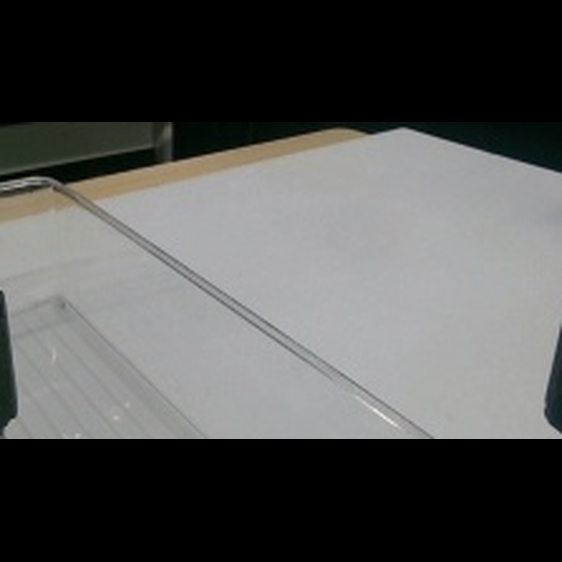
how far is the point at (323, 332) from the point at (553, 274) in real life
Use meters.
approx. 0.201 m

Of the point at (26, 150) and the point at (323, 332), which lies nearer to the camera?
the point at (323, 332)

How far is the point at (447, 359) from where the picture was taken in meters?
approx. 0.308 m

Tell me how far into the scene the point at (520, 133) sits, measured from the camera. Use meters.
approx. 0.726 m

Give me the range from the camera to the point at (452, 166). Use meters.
approx. 0.632 m

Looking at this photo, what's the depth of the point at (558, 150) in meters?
approx. 0.691 m

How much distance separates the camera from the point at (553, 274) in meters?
approx. 0.416 m

